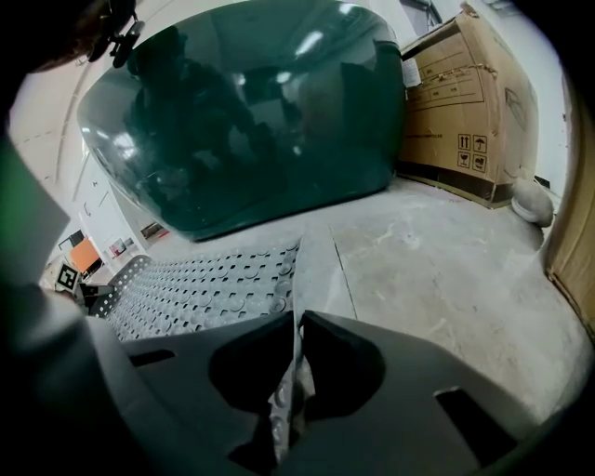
how far is the spot at pixel 392,292 from the spot at pixel 391,315 in real life
=> 2.8 cm
Roughly how much farther back than the spot at pixel 392,292 is the spot at pixel 175,290?
=> 7.3 cm
Tell me how far into the scene the spot at pixel 354,233 sits, measured from the camera.
=> 24.3 cm
Along the viewing direction, how far away is the spot at pixel 383,129?
=> 26.1 cm
depth check: the spot at pixel 268,149 beyond the spot at pixel 391,315?
=> yep
Does the spot at pixel 322,198 fall at a range of less than 28 cm from the camera?
=> nope
